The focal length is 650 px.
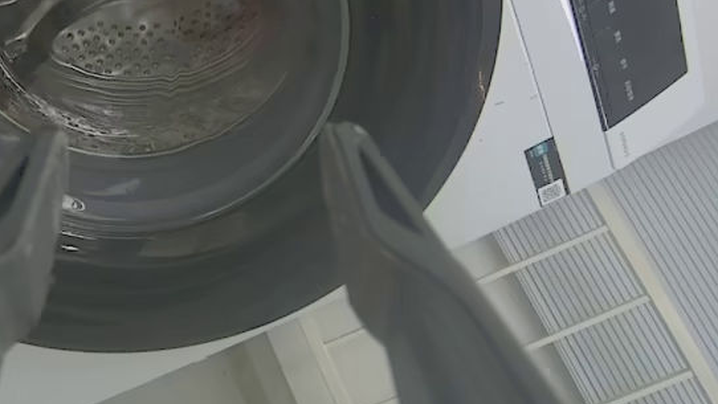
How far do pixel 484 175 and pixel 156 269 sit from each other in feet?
0.896

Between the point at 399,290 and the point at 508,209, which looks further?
the point at 508,209

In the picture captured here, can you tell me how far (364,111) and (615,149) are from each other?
23.6 cm

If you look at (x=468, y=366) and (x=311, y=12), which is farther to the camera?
(x=311, y=12)

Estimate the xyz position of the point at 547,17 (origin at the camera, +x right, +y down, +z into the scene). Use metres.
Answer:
(0.133, -0.133, 0.496)

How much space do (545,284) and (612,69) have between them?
1.587 m

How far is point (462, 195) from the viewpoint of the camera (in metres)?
0.572

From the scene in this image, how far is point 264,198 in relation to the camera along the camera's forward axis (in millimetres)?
508

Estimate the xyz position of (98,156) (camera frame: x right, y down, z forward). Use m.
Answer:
(-0.213, -0.034, 0.514)

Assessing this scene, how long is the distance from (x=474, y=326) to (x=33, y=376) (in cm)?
61.4

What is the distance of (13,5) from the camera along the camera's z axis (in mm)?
422

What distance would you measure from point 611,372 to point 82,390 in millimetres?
1707

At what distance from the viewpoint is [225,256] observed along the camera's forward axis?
514mm

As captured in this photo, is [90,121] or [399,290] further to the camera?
[90,121]

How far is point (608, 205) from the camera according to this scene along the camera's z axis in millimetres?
2001

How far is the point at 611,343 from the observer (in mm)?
2028

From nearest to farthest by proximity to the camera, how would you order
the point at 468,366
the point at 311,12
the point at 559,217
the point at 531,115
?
the point at 468,366 → the point at 311,12 → the point at 531,115 → the point at 559,217

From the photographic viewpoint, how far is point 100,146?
20.13 inches

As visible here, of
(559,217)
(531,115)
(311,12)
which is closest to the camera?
(311,12)

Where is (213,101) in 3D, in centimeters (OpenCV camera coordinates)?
(-11.4, -7.9, 50.8)

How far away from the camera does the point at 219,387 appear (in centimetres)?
167.9

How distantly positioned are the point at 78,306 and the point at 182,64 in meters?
0.207

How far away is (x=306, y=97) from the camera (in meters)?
0.488
